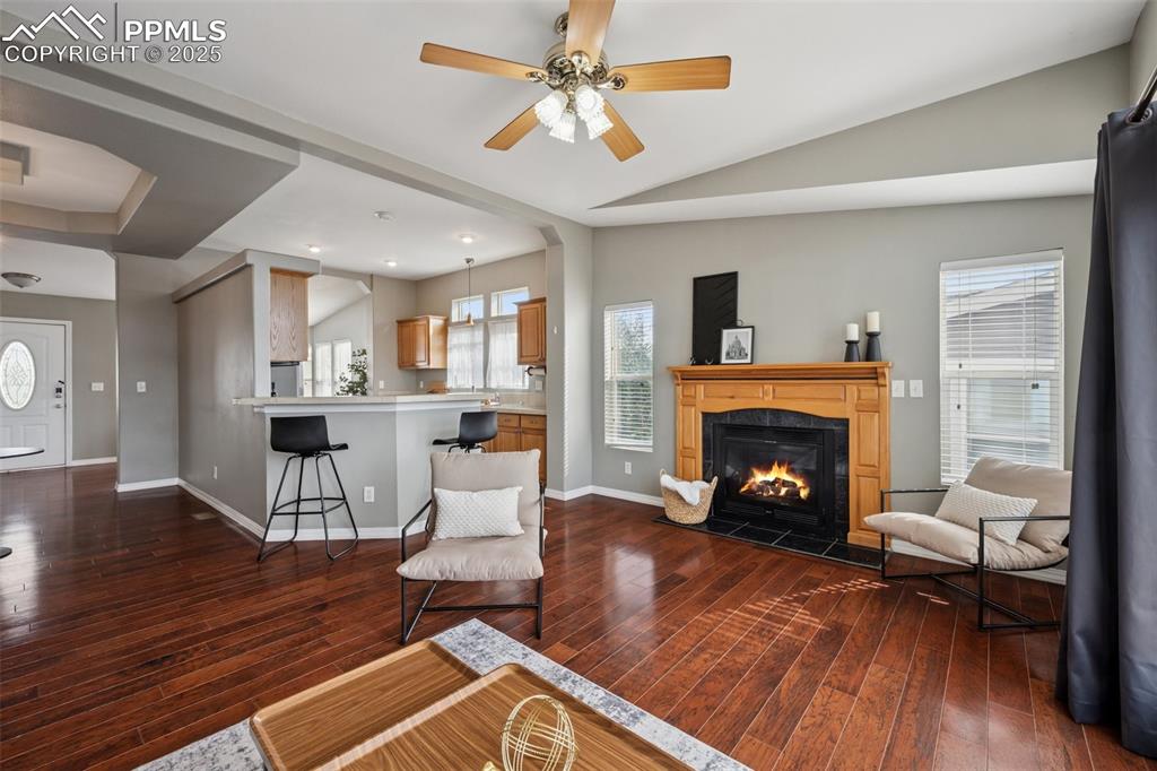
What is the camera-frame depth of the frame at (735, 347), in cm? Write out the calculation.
Edge pixels: (737, 326), (737, 364)
Physical size across the view ~ 32.3 cm
Apparent size = 364 - 326 = 38 px
Focal length ~ 480 px
Distance = focal length * physical size / apparent size = 480 * 32.3 / 38 = 408.0 cm
